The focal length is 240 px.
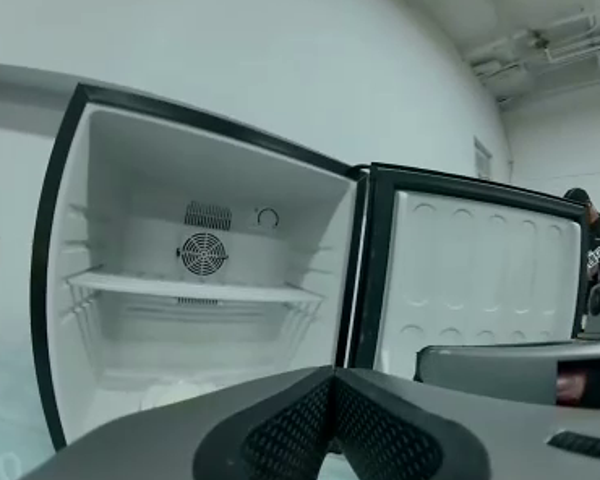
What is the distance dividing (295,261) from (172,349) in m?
0.29

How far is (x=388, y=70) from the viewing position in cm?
109.2

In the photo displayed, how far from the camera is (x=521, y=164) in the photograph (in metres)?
1.86

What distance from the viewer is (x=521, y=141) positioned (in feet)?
6.09

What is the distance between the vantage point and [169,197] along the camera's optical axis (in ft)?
1.42

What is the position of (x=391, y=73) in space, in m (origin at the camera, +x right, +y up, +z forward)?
(0.462, 0.900, 1.102)

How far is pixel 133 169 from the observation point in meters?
0.37

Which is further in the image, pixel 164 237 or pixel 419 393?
pixel 164 237

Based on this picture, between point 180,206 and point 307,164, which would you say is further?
point 180,206

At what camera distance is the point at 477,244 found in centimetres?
29.8

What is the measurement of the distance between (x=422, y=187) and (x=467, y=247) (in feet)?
0.36

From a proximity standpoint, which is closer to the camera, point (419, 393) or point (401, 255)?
point (419, 393)

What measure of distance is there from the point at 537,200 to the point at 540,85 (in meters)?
2.83

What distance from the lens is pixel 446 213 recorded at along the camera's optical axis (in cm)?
31.0

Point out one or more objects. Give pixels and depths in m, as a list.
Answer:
- fridge (201, 295): 0.310 m

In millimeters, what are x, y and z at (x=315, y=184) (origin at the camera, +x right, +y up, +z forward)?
(23, 87, 376)

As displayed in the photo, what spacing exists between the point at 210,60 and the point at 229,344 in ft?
2.75

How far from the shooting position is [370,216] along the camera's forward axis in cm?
33.1
